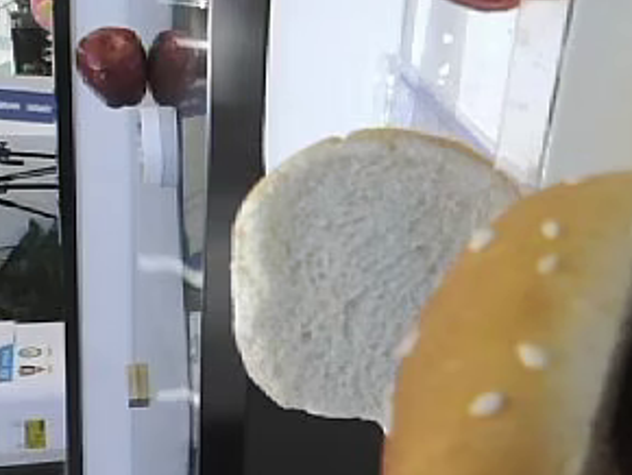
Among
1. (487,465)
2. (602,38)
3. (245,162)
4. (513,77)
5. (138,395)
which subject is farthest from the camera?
(138,395)

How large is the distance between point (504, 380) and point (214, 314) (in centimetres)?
77.5

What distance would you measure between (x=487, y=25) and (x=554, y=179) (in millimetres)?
111

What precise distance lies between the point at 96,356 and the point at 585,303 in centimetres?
162.6

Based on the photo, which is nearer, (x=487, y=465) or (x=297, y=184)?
(x=487, y=465)

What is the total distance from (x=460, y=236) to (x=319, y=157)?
43 mm

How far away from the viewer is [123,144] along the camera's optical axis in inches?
60.22

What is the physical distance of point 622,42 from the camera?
0.23 m

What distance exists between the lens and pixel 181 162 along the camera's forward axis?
108.0cm

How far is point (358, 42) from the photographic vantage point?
49.2cm

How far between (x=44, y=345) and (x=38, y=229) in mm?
2818

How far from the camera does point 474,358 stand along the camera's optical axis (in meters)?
0.09

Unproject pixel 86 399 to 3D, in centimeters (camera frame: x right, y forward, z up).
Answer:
(-35.1, 170.5, -25.3)

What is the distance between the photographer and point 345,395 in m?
0.29

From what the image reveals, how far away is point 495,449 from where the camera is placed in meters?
0.08

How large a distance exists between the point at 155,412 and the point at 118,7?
2.014ft

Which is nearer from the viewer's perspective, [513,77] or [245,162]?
[513,77]

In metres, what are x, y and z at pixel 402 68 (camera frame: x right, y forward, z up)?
(0.034, 0.424, 0.067)

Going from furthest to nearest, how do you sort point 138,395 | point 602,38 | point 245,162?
point 138,395 → point 245,162 → point 602,38

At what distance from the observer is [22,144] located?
15.600 ft

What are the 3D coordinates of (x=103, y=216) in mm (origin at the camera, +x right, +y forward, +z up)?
(-298, 1579, 28)

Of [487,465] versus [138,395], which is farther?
[138,395]

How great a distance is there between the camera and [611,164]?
0.24 metres
